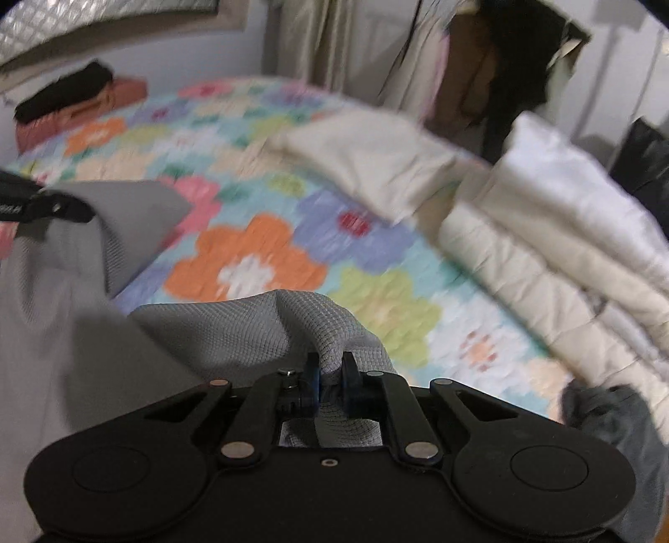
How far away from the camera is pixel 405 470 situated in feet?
0.168

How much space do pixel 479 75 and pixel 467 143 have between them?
250 mm

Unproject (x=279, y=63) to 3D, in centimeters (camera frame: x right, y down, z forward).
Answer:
(-21.8, -95.8, 107.3)

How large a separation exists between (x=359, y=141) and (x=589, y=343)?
17.85 inches

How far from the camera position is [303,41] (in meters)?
0.972

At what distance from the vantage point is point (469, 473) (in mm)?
46

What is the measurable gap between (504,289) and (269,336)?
0.290 meters

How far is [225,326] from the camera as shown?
164 millimetres

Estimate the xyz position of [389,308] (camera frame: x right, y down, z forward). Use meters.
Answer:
(0.059, 0.022, 0.309)

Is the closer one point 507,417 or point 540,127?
point 507,417

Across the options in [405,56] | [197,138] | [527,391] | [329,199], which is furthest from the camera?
[405,56]

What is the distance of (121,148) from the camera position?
449 mm

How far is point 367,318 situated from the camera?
0.296 meters

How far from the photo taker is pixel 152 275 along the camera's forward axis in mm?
281

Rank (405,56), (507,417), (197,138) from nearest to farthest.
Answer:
(507,417) < (197,138) < (405,56)

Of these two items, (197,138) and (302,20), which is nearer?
(197,138)

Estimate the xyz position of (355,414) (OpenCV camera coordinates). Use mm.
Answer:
(8, 40, 92)

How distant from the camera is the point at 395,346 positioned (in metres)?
0.281

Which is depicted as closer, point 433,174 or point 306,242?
point 306,242

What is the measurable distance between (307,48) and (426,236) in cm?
113.8

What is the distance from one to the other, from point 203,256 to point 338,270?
0.146 meters

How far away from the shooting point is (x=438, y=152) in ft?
1.676

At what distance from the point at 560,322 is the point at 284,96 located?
0.796m
